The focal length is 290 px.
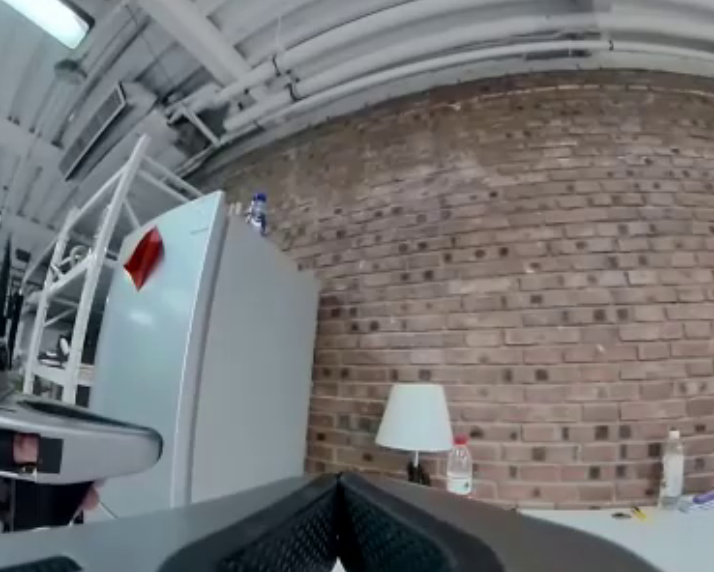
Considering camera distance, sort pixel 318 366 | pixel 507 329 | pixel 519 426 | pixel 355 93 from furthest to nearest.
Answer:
pixel 355 93, pixel 318 366, pixel 507 329, pixel 519 426

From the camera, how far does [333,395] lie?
3.299ft

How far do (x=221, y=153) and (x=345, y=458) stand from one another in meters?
2.036

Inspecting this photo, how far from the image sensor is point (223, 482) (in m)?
0.557

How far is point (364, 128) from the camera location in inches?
56.68

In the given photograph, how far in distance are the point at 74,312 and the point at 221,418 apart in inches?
61.89

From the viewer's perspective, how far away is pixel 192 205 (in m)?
0.698

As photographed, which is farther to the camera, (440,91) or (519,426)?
(440,91)

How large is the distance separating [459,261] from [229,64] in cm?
163.2

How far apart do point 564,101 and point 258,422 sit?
1.716 metres

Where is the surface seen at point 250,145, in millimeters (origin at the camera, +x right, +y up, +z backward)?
(-688, 945, -1818)

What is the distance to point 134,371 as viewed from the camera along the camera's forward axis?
584 millimetres

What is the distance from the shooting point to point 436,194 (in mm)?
1137

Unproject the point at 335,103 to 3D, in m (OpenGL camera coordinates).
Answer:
(-0.108, 1.021, -1.530)

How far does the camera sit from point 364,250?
1173 mm

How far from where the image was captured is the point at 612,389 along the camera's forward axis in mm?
676

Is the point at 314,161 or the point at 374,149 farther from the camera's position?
the point at 314,161

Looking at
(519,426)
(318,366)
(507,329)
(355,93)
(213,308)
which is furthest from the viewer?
(355,93)

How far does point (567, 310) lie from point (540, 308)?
8.6cm

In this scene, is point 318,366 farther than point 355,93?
No

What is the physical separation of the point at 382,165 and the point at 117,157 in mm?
1970

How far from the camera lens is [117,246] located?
4.835 feet

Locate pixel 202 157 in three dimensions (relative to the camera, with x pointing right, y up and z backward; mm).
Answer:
(-1013, 885, -1771)
